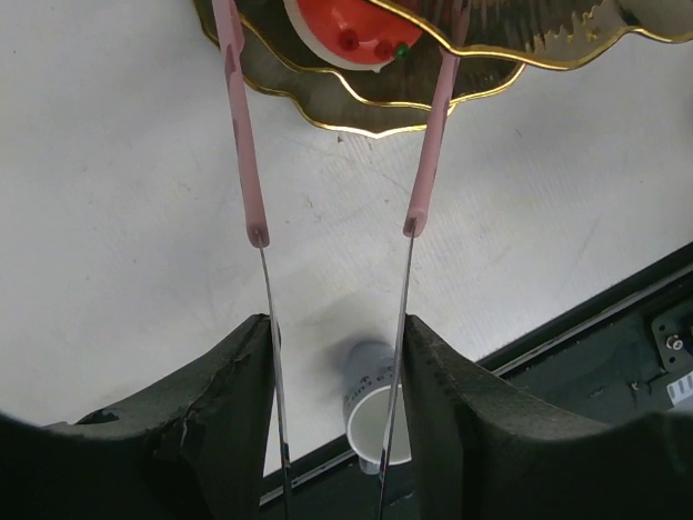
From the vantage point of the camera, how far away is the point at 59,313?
1.224ft

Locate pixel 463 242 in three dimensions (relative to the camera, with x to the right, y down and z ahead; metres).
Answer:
(0.098, -0.014, 0.403)

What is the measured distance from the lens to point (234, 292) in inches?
15.26

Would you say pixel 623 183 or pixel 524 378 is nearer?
pixel 623 183

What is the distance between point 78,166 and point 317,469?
1.093 ft

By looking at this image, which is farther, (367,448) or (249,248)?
(249,248)

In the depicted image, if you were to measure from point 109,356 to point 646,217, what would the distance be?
1.544 ft

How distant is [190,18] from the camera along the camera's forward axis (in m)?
0.33

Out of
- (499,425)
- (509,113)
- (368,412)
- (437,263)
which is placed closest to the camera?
(499,425)

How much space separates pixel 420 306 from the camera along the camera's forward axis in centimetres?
41.5

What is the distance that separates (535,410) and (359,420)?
27.8 cm

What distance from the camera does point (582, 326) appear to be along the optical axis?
449mm

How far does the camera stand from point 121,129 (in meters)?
0.34

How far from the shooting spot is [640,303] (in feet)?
1.47

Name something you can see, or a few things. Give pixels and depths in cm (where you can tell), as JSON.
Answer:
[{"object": "three-tier stand", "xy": [354, 105], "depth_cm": 32.5}, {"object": "red doughnut", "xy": [349, 21]}]

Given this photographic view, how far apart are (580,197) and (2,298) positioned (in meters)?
0.47

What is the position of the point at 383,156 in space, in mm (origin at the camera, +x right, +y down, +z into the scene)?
(28, -80, 371)

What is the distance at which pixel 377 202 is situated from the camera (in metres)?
0.38
